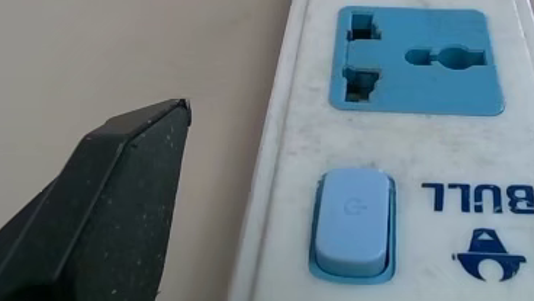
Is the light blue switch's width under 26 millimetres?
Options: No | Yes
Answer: Yes
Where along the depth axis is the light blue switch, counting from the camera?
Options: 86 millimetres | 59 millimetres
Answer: 86 millimetres
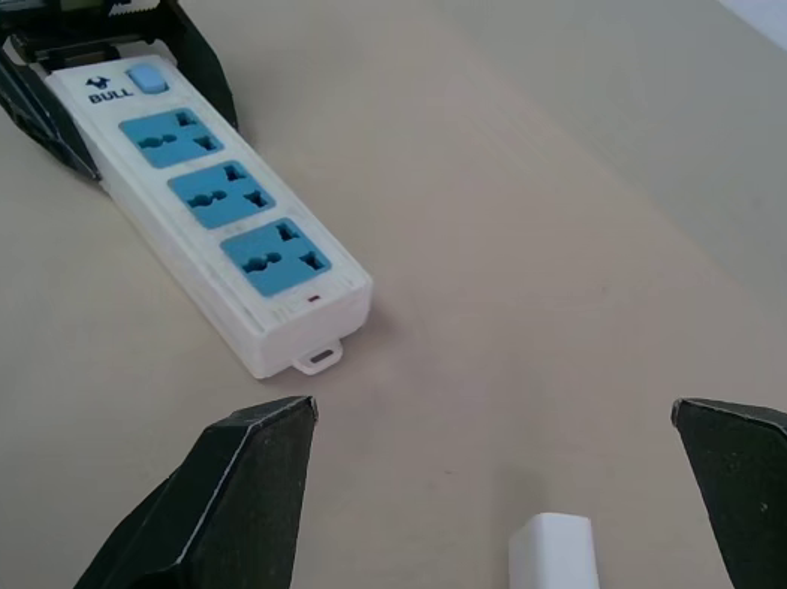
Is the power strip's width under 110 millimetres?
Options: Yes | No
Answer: Yes
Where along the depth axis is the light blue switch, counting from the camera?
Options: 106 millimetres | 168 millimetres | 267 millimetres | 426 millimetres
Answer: 267 millimetres
